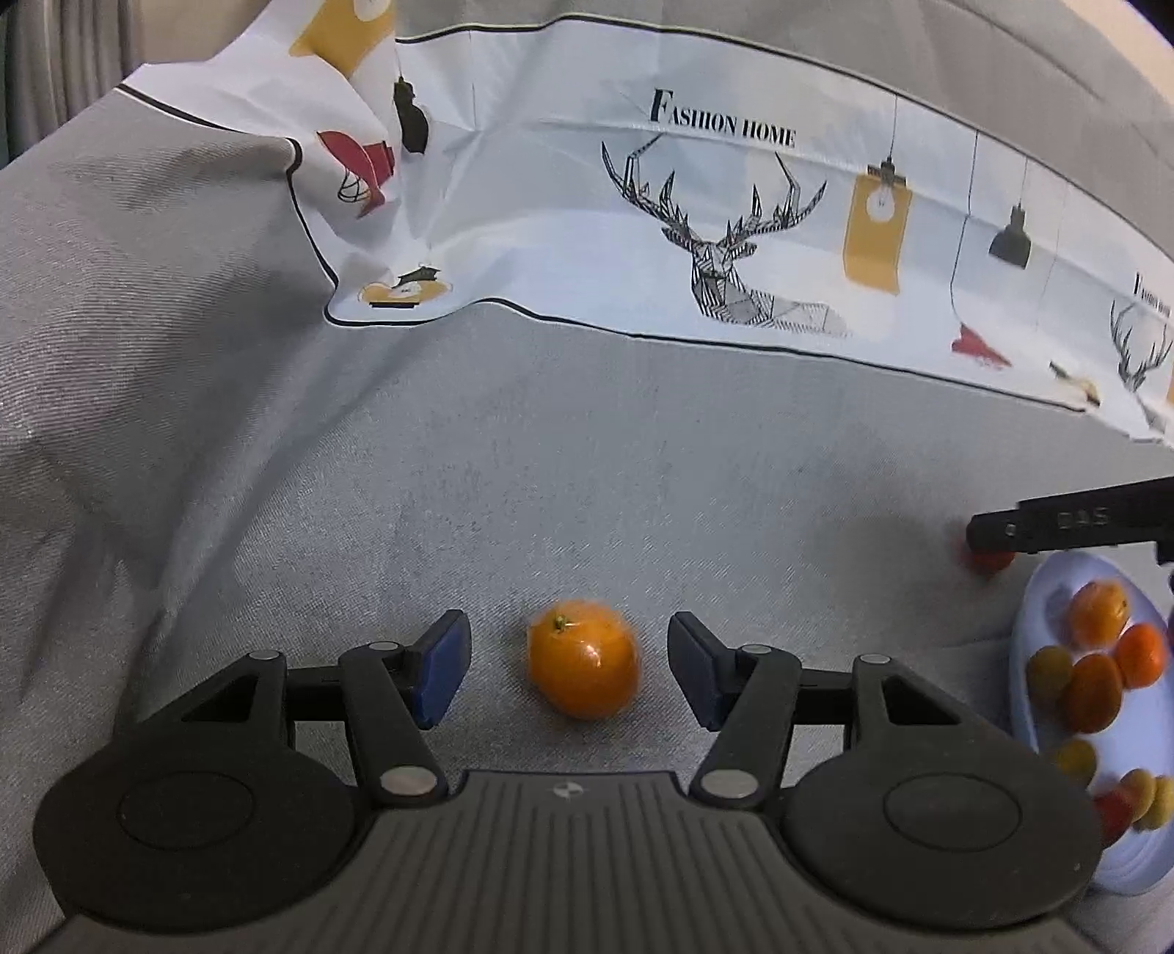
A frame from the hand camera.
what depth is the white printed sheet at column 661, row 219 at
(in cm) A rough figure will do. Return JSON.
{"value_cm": 40}
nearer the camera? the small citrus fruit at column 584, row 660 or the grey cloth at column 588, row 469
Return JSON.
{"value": "small citrus fruit"}
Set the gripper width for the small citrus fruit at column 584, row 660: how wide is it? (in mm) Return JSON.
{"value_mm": 32}
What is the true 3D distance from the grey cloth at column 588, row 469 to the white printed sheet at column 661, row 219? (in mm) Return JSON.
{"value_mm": 272}
